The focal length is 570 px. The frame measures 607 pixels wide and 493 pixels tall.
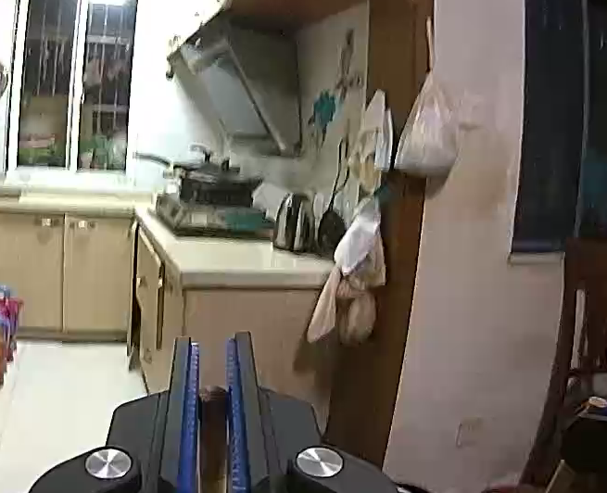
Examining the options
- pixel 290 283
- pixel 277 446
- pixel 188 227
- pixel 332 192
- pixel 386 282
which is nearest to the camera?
pixel 277 446

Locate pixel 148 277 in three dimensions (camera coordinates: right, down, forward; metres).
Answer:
(-0.616, 0.129, 2.231)

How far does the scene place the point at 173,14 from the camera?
116.84 inches

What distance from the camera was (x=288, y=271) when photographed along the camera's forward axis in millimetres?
1726

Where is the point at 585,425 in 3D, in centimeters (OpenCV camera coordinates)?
(8.7, 5.5, 15.3)

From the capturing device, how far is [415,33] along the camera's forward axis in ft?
4.71

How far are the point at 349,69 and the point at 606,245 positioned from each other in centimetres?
108.9

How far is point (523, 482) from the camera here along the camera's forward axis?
1.91m

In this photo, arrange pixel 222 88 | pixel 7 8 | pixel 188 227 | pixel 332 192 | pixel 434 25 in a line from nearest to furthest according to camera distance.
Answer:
pixel 434 25, pixel 332 192, pixel 188 227, pixel 222 88, pixel 7 8

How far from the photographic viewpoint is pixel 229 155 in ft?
9.86

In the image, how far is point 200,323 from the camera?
1.63 m

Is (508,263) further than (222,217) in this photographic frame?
No

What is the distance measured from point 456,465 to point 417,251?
79.3 centimetres

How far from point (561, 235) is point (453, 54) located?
807mm

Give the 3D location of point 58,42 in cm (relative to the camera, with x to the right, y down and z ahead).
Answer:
(-147.8, -125.3, 311.1)

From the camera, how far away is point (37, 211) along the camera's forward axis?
2778mm

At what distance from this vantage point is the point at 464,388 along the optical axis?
1711 mm

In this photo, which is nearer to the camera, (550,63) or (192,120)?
(550,63)

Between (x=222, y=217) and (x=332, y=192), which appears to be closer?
(x=332, y=192)

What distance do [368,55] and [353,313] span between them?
0.77 m

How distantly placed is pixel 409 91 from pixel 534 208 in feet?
2.07

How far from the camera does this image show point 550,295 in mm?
1806

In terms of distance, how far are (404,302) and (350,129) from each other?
2.027 feet
